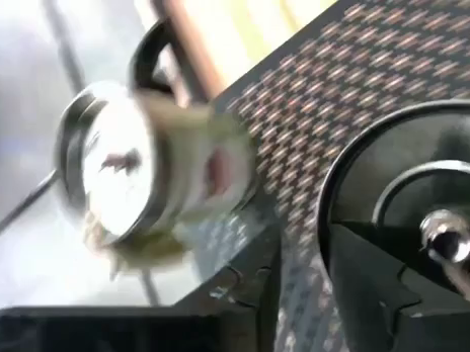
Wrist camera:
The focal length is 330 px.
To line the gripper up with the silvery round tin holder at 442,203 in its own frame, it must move 7 millimetres up.
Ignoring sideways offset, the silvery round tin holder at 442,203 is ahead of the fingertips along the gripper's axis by 17 millimetres.
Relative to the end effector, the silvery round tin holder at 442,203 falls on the right.
